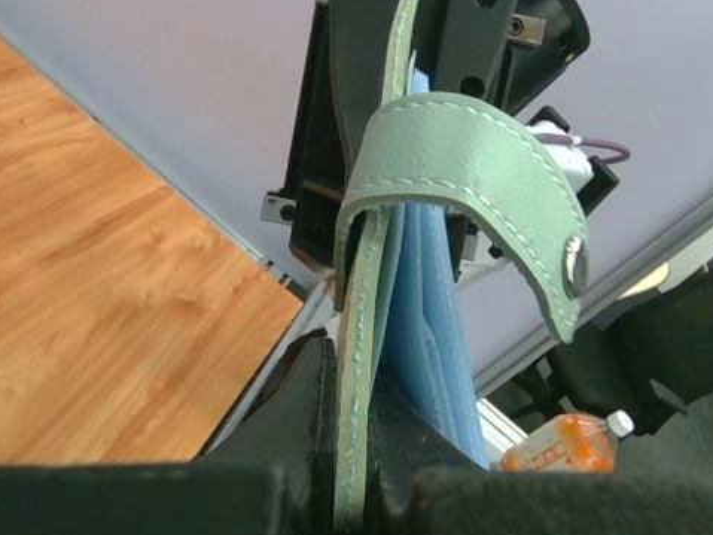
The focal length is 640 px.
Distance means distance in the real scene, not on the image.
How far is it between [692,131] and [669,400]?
1776 millimetres

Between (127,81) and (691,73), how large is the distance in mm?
762

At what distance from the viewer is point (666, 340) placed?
257.3cm

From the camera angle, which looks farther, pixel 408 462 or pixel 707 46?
pixel 707 46

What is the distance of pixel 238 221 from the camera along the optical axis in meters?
1.003

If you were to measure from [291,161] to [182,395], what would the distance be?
1.696 feet

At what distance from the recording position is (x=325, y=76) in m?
0.215

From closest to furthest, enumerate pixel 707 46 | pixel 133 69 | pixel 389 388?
1. pixel 389 388
2. pixel 707 46
3. pixel 133 69

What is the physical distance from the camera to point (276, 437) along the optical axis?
8.6 centimetres

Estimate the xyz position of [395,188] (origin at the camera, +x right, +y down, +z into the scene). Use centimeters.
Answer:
(0.6, -1.1, 9.3)

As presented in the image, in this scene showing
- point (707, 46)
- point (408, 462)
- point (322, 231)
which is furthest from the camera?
point (707, 46)

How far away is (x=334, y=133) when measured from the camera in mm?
216

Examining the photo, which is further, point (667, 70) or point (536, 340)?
point (536, 340)

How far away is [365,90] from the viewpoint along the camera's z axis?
0.192 meters

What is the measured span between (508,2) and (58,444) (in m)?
0.541

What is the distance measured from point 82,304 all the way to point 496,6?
600 millimetres

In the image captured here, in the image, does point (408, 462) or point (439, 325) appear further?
point (439, 325)

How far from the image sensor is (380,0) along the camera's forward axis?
0.201 m

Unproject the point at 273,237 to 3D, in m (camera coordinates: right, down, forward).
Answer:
(-0.129, -0.046, 0.993)

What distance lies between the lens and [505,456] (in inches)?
38.22

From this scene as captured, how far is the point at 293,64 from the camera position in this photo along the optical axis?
34.37 inches

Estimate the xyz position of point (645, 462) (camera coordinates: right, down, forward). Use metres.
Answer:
(1.527, 1.031, 3.394)

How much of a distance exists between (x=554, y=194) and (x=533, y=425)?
9.202 ft
